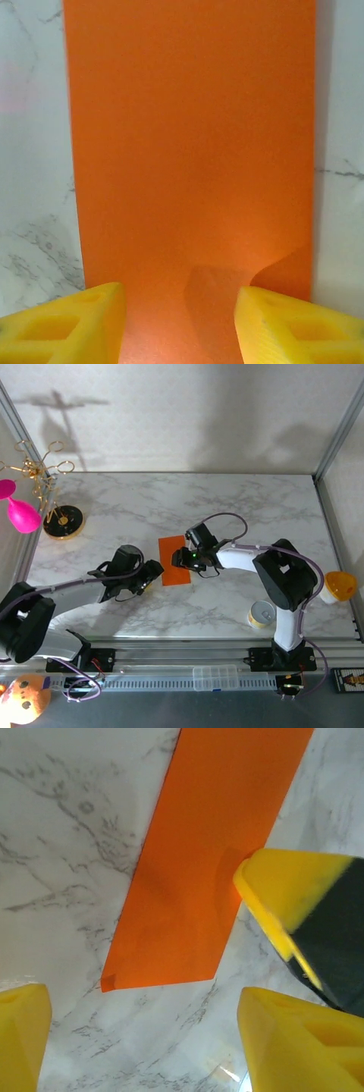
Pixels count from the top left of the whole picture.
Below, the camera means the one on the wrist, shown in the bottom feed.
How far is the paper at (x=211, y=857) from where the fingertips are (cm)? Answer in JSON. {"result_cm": 8.8}
